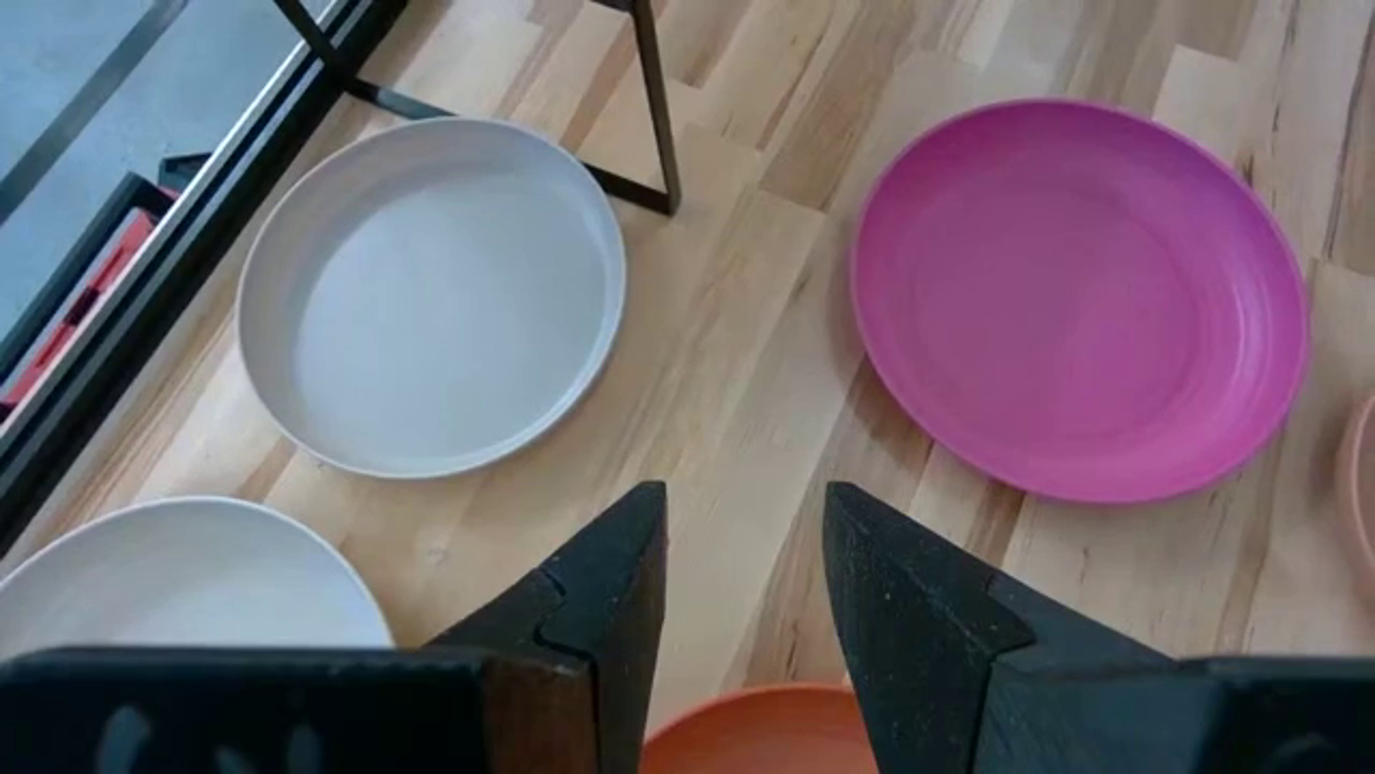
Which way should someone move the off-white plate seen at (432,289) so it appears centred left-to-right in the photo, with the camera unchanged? right
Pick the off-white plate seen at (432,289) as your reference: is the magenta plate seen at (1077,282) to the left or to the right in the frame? right
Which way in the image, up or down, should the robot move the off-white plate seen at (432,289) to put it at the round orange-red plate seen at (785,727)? down
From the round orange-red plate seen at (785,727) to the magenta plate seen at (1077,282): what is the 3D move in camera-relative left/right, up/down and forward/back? right: 0.149 m, then up: 0.183 m, then forward: 0.062 m
